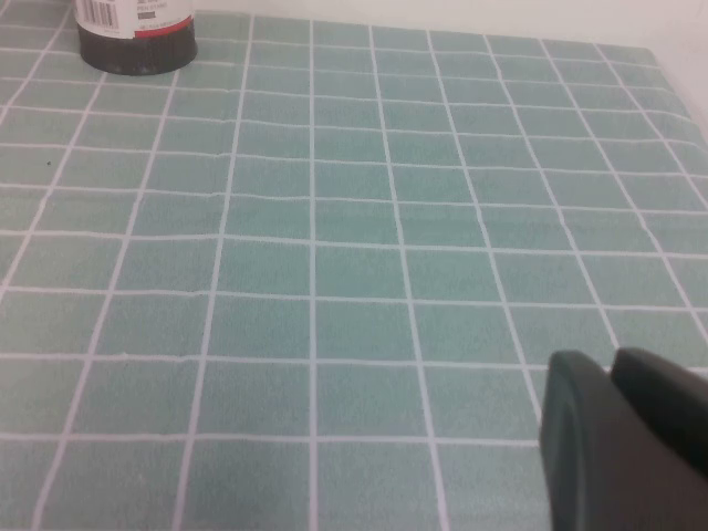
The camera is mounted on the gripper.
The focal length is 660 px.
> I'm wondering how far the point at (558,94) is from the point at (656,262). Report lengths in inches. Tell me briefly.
Estimated: 7.5 inches.
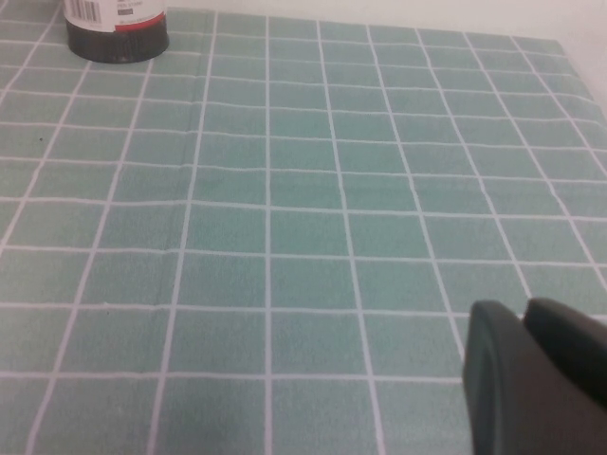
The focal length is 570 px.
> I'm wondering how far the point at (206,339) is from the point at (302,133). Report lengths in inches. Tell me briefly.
Estimated: 8.4 inches.
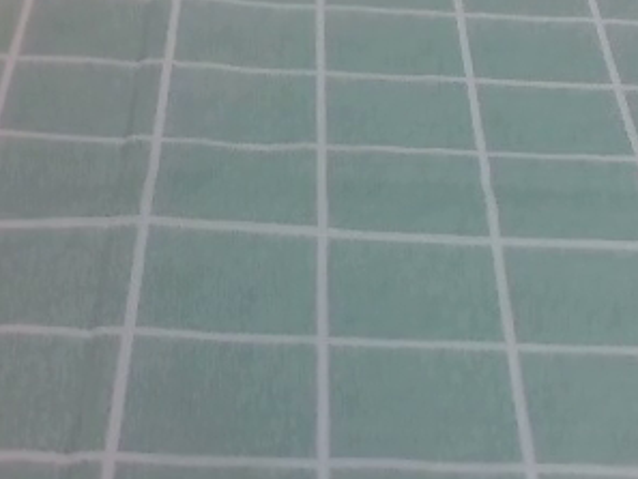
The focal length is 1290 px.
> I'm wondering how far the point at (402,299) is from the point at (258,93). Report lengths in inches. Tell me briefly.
Estimated: 3.9 inches.
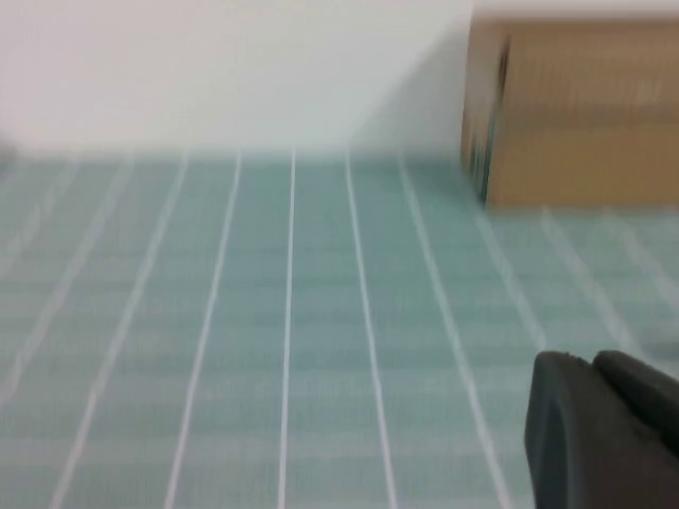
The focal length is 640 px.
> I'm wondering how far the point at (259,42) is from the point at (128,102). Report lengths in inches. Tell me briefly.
Estimated: 5.1 inches.
